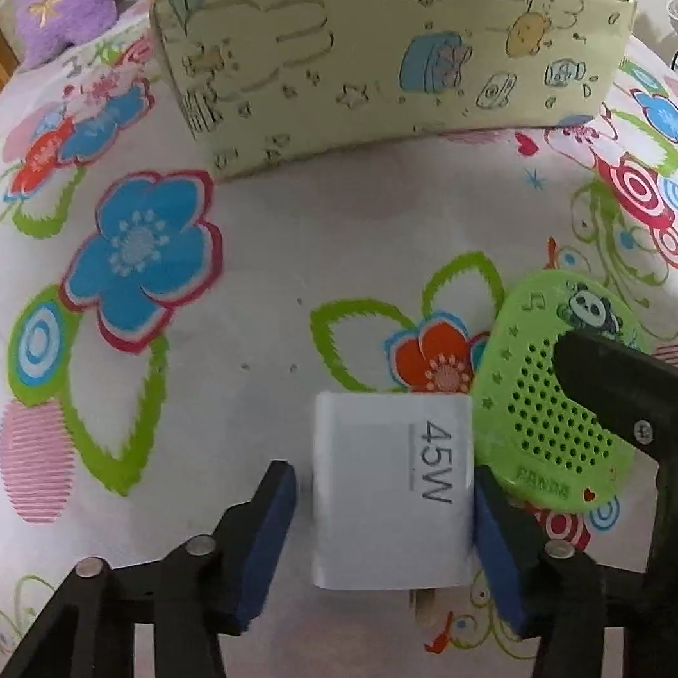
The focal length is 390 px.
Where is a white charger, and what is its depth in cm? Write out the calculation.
Pixel: (395, 463)
Endpoints: (314, 491), (472, 492)
Size in the image = sqrt((472 - 314)**2 + (492 - 491)**2) = 158 px
True size ~ 4.3 cm
Depth = focal length * true size / size in the image = 390 * 4.3 / 158 = 10.6 cm
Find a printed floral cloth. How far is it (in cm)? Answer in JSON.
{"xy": [134, 333], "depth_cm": 13.5}
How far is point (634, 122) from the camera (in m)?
0.189
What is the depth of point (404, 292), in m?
0.144
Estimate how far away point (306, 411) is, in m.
0.132
